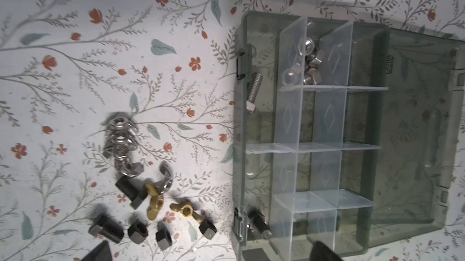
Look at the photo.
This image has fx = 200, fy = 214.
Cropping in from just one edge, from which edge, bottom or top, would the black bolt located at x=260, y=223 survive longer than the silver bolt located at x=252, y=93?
top
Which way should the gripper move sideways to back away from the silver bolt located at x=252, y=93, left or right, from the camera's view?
left
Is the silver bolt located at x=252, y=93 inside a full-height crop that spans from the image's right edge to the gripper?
yes
